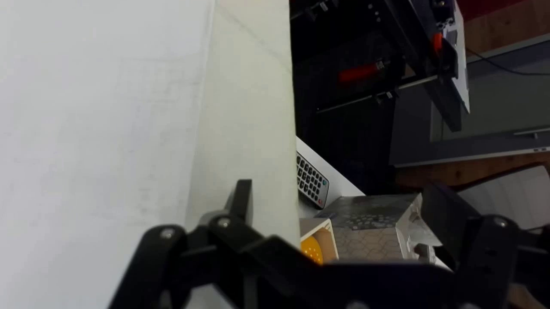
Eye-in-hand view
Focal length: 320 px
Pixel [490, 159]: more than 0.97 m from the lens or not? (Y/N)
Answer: Y.
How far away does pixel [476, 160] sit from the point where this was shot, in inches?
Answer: Around 96.4 in.
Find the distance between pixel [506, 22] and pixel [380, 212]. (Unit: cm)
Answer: Around 363.5 cm.
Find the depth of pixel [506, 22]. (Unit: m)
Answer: Around 3.074 m.
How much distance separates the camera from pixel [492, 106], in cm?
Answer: Around 260.9 cm.
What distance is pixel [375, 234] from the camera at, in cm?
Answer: Around 40.3 cm.
